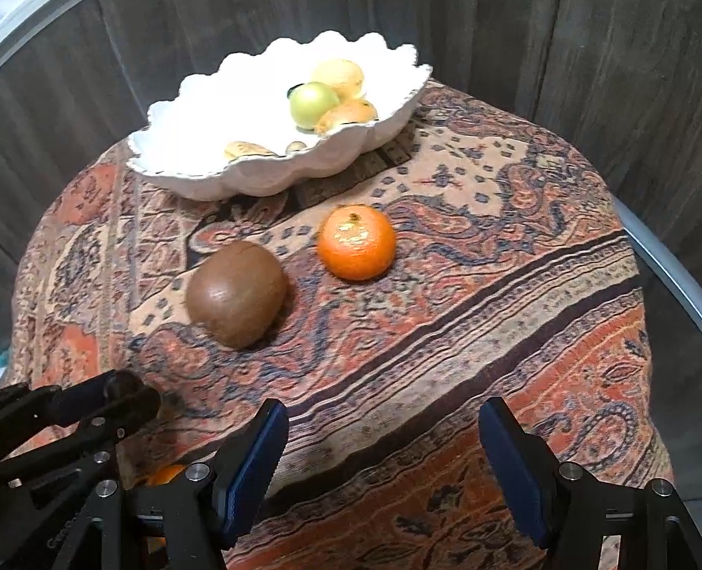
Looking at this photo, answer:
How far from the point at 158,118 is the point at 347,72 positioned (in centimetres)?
20.3

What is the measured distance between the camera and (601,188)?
0.240 m

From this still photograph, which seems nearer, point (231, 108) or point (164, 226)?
point (164, 226)

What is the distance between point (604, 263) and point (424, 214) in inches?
5.48

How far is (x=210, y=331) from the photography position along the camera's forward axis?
16.9 cm

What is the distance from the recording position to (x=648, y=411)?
0.131 m

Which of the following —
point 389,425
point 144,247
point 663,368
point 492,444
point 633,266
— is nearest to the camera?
point 492,444

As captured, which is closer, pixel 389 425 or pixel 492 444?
pixel 492 444

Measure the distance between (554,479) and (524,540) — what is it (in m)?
0.088

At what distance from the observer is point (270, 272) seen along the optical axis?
0.594ft

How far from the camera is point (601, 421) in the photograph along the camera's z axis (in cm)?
13.6

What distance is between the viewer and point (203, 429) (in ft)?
0.556

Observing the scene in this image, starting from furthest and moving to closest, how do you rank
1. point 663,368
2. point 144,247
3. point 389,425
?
point 663,368
point 144,247
point 389,425

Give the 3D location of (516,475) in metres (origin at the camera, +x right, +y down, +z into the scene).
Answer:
(0.043, 0.050, 0.072)

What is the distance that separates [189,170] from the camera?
286 millimetres

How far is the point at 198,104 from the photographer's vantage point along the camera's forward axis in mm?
330

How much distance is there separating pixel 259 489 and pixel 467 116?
353 mm

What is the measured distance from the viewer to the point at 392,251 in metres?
0.196

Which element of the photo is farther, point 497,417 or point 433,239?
point 433,239

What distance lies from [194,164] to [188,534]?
32.0 cm

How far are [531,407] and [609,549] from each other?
0.295 ft

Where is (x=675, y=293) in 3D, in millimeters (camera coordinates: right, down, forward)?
(359, 1, 253)

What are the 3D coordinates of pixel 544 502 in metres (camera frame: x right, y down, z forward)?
(0.044, 0.049, 0.057)
